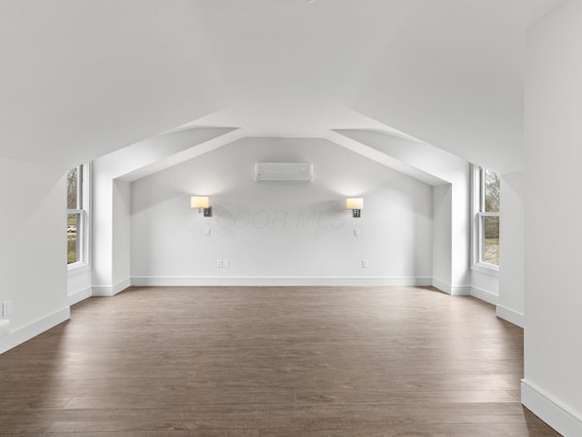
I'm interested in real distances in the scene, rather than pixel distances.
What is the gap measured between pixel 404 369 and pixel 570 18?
2.44 metres

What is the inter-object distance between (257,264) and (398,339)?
3136 millimetres

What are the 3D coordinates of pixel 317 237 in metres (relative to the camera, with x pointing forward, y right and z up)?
(6.47, 0.44, -0.32)

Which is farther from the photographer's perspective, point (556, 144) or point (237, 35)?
point (237, 35)

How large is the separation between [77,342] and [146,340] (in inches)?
24.3

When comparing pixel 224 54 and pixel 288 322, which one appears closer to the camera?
pixel 224 54

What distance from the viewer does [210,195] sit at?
6.38 meters

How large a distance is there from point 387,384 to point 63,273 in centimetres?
353

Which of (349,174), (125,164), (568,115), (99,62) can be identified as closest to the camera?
(568,115)

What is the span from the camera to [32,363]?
299 cm

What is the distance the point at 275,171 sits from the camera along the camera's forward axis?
6.25 metres

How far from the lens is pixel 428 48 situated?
2.77 metres

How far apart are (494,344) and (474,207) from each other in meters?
2.61

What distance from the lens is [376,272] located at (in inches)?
256

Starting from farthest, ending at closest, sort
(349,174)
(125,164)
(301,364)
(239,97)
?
(349,174) > (125,164) > (239,97) > (301,364)

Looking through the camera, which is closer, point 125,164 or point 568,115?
point 568,115

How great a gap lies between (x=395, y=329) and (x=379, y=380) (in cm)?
136

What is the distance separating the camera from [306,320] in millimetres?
4350

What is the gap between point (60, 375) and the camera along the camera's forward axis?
110 inches

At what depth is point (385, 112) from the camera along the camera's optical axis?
4088 mm

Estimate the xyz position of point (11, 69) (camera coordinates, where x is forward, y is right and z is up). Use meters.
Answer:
(2.18, -1.60, 0.86)

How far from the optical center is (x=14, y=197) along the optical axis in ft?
11.1

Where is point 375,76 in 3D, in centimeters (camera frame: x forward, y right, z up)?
(345, 75, 125)
